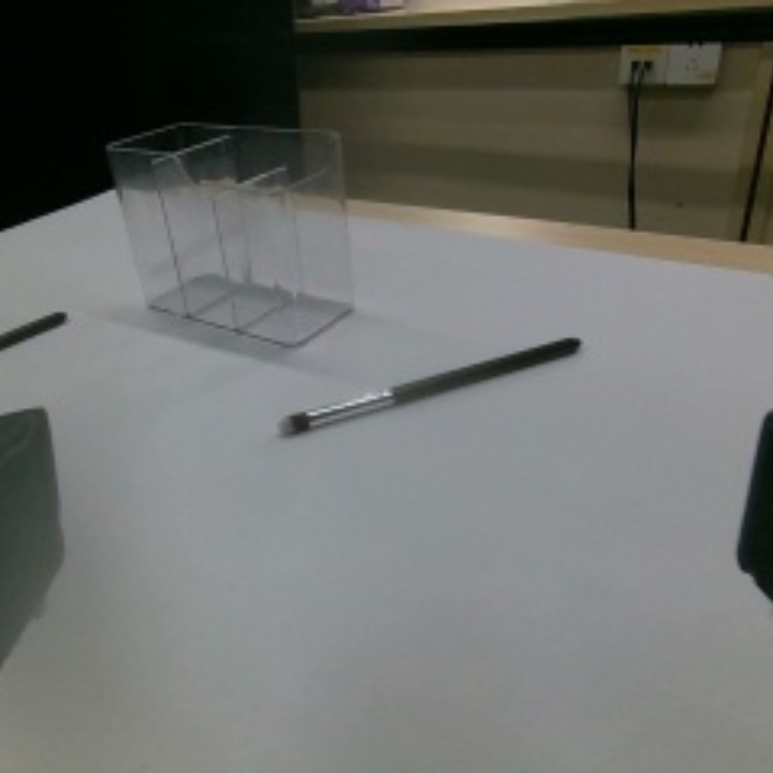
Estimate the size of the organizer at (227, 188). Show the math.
Real size ~ 12.4 cm
Edge pixels: (221, 126), (241, 331)
Size in the image = sqrt((241 - 221)**2 + (331 - 126)**2) = 206 px
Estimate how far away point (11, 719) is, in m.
0.200
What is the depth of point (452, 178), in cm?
165.8
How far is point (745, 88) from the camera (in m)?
1.265
